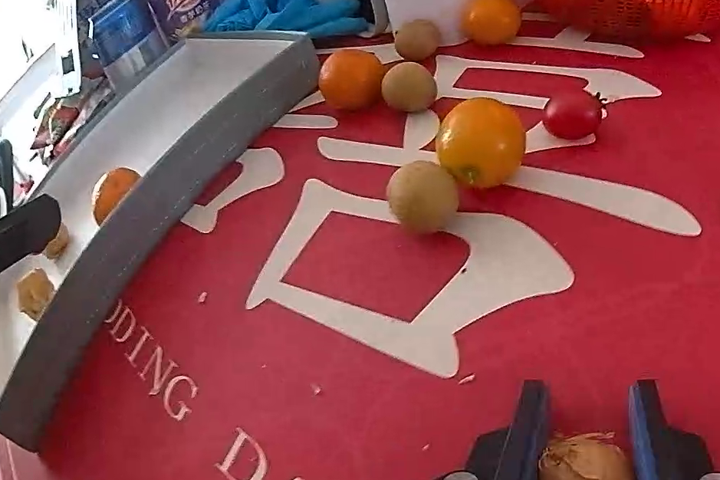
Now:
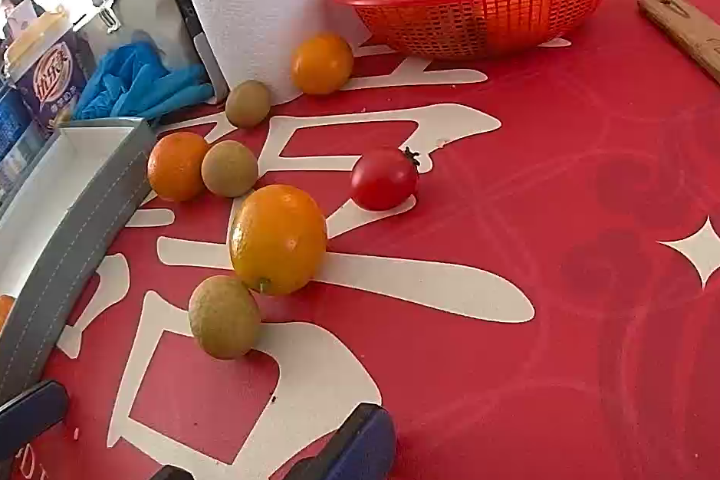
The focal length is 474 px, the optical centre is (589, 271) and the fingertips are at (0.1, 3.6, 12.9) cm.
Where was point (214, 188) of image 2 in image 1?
[391, 101]
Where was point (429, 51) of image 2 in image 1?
[591, 24]
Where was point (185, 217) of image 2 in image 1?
[350, 123]
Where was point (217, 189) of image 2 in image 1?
[394, 102]
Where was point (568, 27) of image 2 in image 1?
[709, 27]
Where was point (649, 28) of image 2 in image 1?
out of view
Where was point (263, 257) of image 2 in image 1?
[474, 152]
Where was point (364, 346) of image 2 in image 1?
[557, 238]
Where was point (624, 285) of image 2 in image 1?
out of view
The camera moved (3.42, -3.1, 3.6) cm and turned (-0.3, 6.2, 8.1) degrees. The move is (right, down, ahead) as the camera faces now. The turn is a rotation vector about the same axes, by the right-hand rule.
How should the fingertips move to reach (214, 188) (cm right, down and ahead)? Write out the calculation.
In image 1: (391, 101)
Lens distortion: too large to triangulate
Depth by eye ≈ 15.2 cm
Right of the camera ≈ -15.9 cm
Down from the camera ≈ -3.5 cm
From the fingertips = (right, down, depth) - fingertips = (-15.9, -3.5, 15.2) - (0.1, 3.6, 12.9) = (-16.0, -7.1, 2.3) cm
Between the fingers? no
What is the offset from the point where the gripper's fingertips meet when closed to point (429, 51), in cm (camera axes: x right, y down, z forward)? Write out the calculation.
In image 1: (591, 24)
Lens distortion: too large to triangulate
Depth by eye ≈ 20.6 cm
Right of the camera ≈ -7.8 cm
Down from the camera ≈ -10.8 cm
From the fingertips = (right, down, depth) - fingertips = (-7.8, -10.8, 20.6) - (0.1, 3.6, 12.9) = (-7.9, -14.4, 7.7) cm
Between the fingers? no
